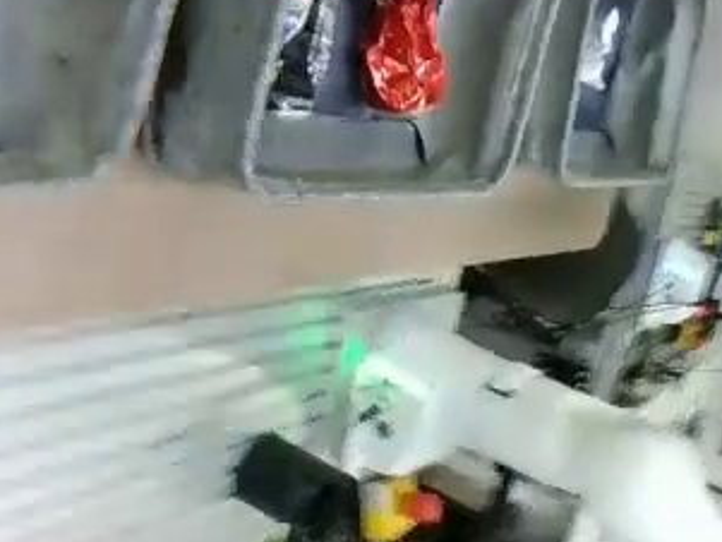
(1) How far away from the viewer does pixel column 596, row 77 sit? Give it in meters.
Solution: Depth: 0.794 m.
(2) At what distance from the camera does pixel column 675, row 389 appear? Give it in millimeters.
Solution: Looks like 2318 mm.
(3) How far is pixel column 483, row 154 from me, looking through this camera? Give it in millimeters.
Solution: Pixel column 483, row 154 sits about 638 mm away.
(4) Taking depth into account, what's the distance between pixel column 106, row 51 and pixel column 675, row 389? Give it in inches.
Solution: About 88.2 in.
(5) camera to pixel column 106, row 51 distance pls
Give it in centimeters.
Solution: Its depth is about 35.0 cm.
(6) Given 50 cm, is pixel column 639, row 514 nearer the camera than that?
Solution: No.
